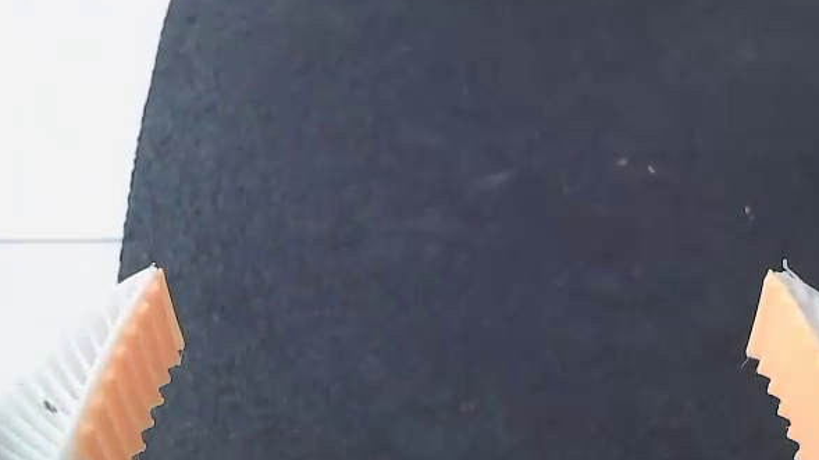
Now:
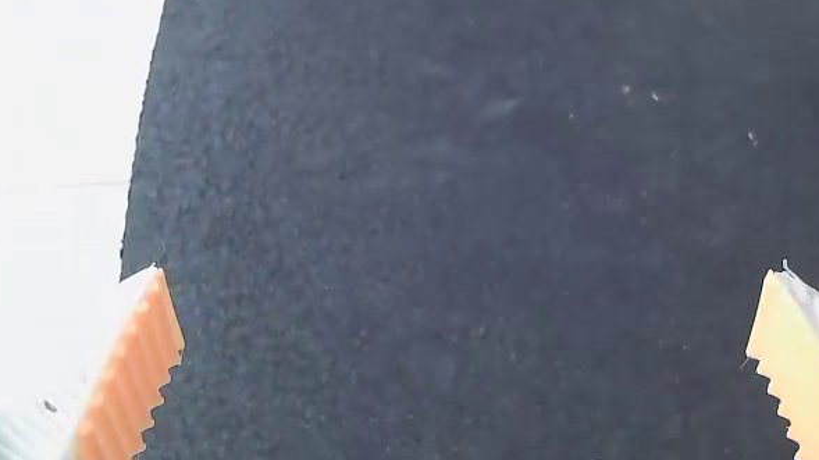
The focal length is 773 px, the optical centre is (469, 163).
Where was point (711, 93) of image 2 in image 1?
[707, 167]
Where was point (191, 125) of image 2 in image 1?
[182, 187]
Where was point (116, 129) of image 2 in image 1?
[107, 185]
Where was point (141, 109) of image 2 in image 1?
[132, 167]
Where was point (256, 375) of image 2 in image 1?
[247, 442]
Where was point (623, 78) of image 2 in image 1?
[618, 150]
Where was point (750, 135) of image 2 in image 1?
[746, 211]
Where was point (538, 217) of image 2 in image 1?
[530, 293]
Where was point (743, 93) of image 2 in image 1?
[739, 166]
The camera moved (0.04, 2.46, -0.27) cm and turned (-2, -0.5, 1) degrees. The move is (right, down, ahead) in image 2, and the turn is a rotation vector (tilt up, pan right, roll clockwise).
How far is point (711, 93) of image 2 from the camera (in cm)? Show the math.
Same point in image 1: (707, 167)
Lens distortion: too large to triangulate
Depth by eye ≈ 41.6 cm
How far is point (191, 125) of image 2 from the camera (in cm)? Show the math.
Same point in image 1: (182, 187)
Lens distortion: too large to triangulate
Depth by eye ≈ 42.7 cm
